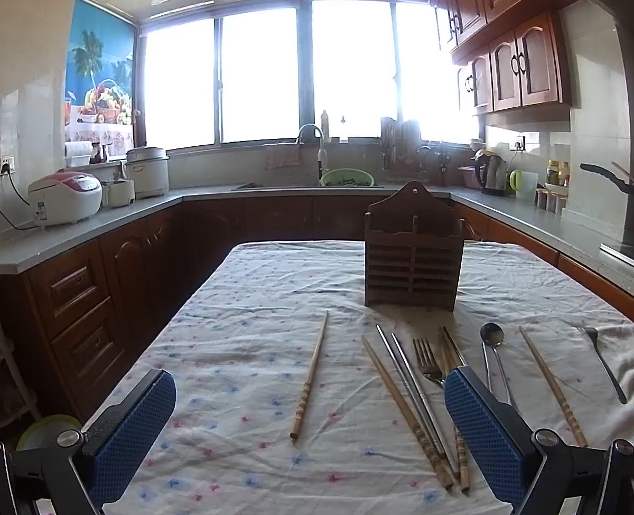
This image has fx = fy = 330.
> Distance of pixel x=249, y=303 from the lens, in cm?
I'd say 50.3 centimeters.
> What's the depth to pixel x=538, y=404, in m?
Pixel x=538, y=404 sits about 0.254 meters away.
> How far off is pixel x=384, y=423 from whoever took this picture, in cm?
Close to 26.0 centimeters.
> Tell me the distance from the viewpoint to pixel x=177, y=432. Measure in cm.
Close to 24.2 centimeters.
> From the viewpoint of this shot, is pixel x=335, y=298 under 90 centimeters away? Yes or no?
Yes.
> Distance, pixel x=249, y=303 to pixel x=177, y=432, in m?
Close to 0.274 meters.
